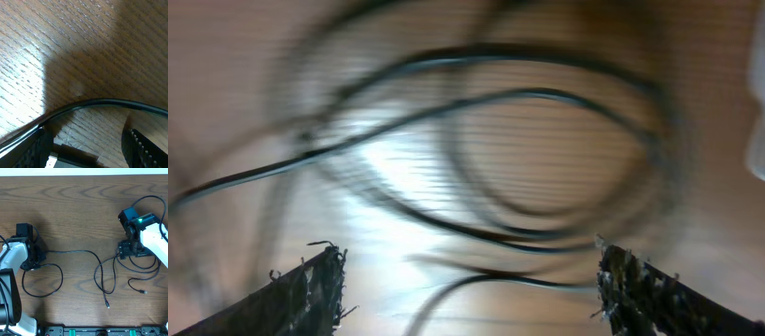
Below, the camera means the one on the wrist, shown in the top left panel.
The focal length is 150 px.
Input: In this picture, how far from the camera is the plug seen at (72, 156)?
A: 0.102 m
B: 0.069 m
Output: A: 0.102 m
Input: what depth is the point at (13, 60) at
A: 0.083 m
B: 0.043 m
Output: A: 0.083 m
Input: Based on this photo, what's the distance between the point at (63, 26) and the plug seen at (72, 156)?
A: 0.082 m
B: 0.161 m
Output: A: 0.082 m
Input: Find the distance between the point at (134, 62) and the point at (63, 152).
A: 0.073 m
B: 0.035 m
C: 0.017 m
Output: A: 0.073 m
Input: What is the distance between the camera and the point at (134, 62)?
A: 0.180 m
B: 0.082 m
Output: B: 0.082 m
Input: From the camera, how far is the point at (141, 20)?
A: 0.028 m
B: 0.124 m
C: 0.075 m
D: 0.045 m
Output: C: 0.075 m
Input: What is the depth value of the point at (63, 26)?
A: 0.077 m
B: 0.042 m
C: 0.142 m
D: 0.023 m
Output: A: 0.077 m
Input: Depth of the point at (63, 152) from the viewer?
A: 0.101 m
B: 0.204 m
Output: A: 0.101 m
